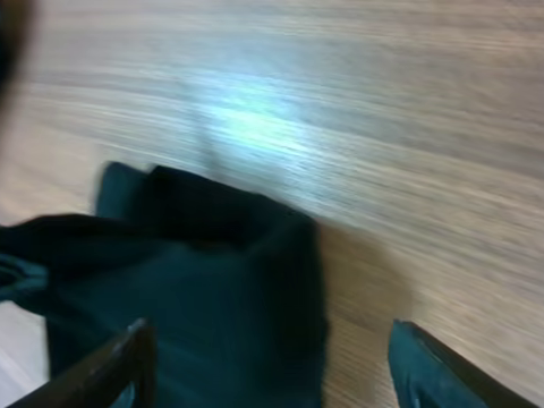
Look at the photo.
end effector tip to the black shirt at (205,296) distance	12.5 centimeters
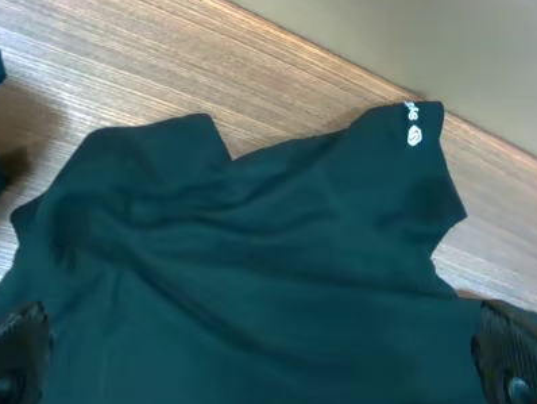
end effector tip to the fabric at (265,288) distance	28.1 centimeters
